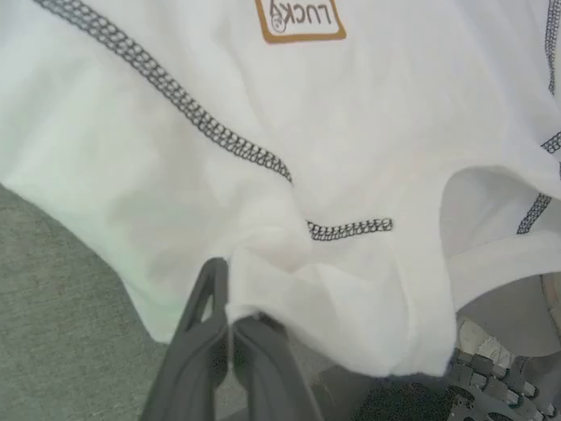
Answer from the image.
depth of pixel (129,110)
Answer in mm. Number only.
105
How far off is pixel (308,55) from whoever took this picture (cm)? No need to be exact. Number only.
16
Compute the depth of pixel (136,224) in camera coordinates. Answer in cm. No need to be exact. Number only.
11
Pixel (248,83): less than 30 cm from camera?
Yes
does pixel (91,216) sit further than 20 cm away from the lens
No
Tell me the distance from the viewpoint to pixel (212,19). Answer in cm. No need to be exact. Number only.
13
